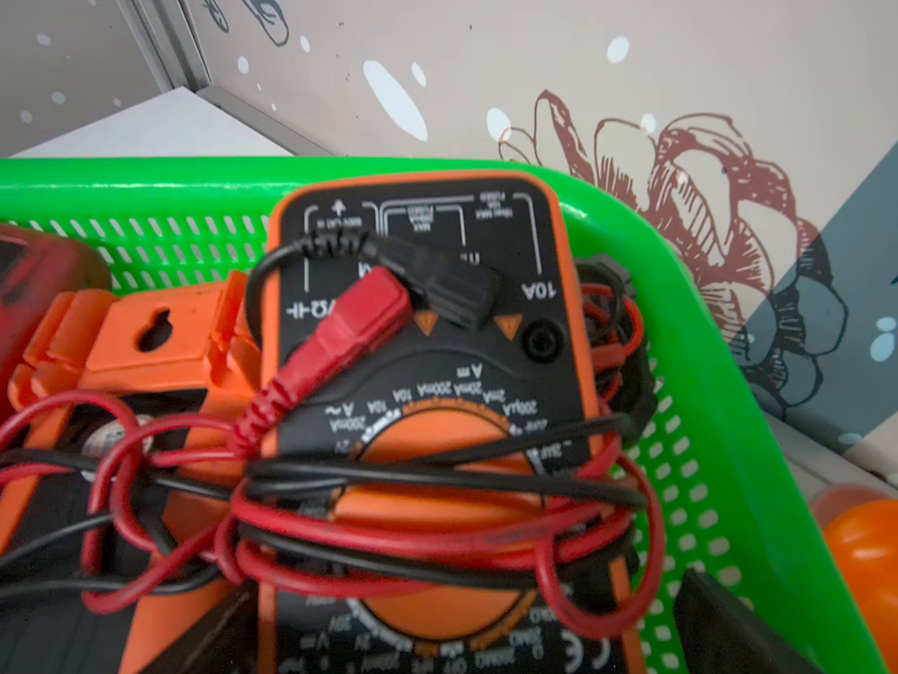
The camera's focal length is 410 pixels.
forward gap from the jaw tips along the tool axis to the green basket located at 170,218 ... 10.7 cm
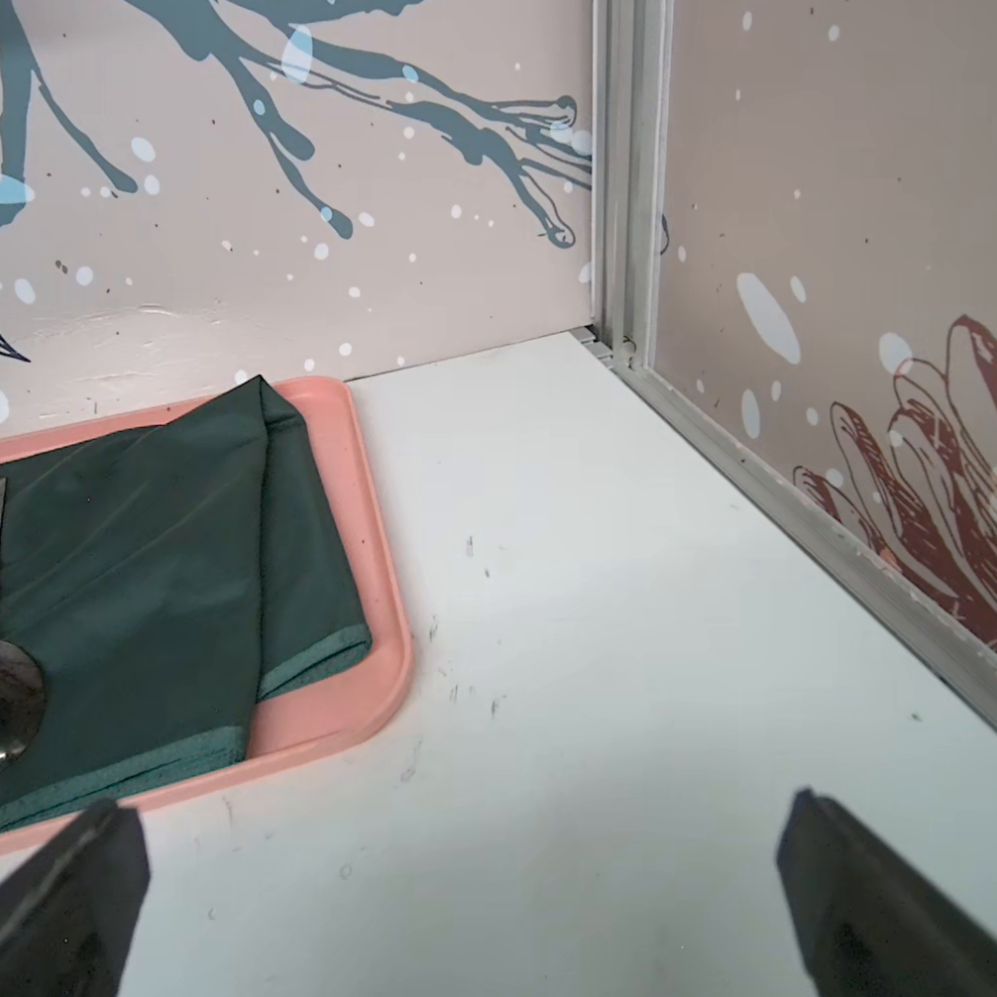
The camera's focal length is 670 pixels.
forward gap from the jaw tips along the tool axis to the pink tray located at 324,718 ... 11.7 cm
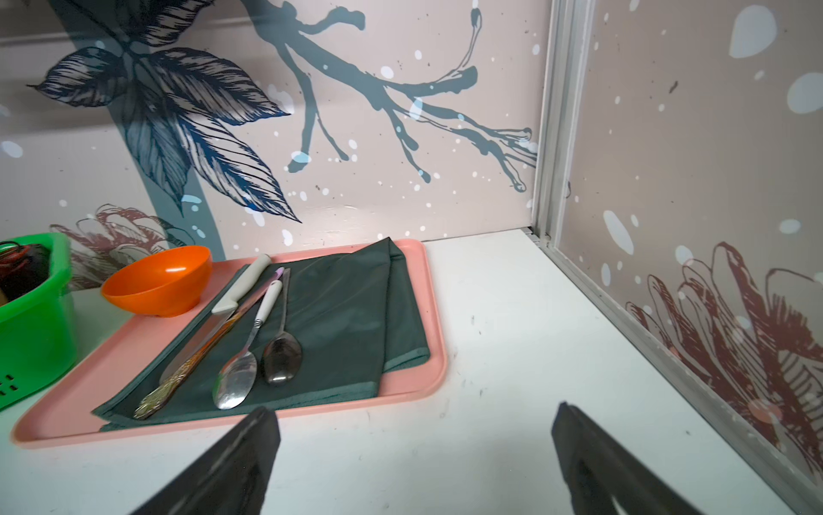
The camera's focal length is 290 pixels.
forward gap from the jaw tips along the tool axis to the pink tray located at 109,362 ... 16.7 cm
